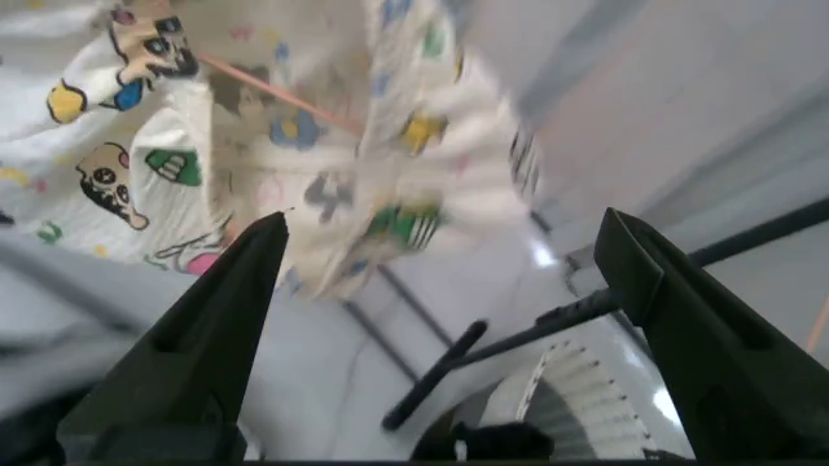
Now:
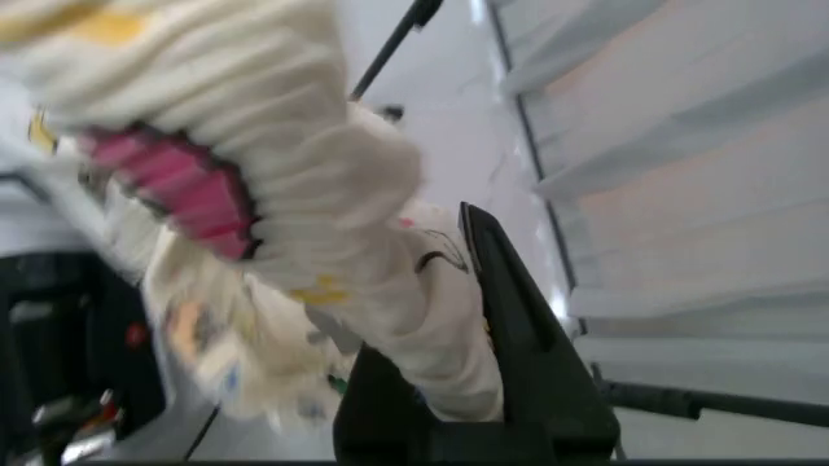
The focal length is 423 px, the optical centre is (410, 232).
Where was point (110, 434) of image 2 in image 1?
out of view
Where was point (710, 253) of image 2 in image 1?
[650, 145]
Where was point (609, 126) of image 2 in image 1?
[513, 74]
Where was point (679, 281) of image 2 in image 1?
[636, 182]
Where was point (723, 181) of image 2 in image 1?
[631, 78]
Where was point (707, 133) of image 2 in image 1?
[599, 42]
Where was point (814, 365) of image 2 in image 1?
[778, 201]
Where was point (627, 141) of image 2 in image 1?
[535, 80]
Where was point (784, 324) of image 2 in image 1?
[738, 177]
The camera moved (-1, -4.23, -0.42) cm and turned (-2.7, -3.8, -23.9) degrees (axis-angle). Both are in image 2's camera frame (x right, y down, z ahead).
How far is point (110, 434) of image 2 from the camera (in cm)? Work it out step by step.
Match in image 1: out of view, so can't triangulate
Depth by eye ≈ 68.2 cm
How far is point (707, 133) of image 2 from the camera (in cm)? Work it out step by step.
Match in image 1: (599, 42)
Lens distortion: small
Without the rotation = (599, 42) rotated by (2.7, 3.8, 23.9) degrees = (706, 115)
Shift in y = 115 - 133 = -18 px
Pixels from centre = 115 - 232 = -117 px
Depth = (focal length * move down - pixels from centre * move ahead) / shift = (423 * (-4.23) - (-117) * (-0.42)) / (-18) = (-1789.29 - 49.14) / (-18) = -1838.43 / (-18) = 102.1 cm
